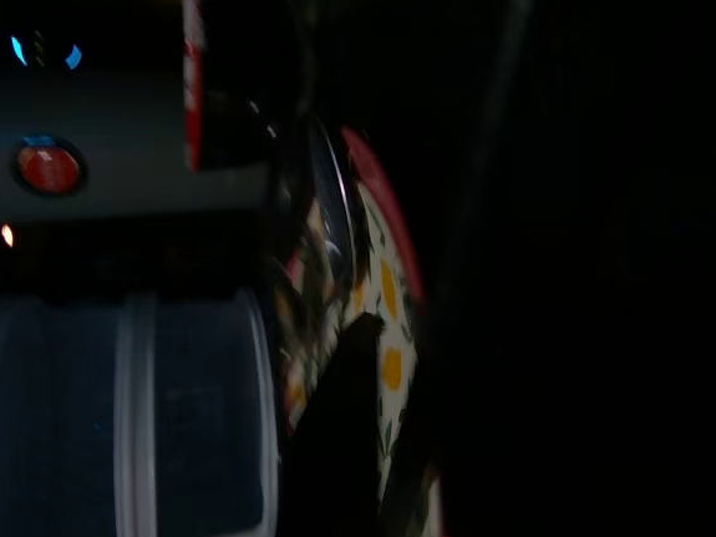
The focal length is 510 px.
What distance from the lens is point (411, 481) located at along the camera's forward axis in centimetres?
7.8

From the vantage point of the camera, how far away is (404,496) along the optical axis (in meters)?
0.077

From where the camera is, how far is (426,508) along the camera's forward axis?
2.94 inches

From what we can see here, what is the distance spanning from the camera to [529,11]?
74mm

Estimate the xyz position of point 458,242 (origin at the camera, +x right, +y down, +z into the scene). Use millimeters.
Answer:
(16, -4, 82)

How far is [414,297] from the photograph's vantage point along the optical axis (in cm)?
9.3

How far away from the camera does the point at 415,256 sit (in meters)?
0.100

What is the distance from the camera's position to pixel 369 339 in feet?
0.313

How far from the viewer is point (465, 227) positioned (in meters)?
0.082

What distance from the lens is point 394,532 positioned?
0.077 m
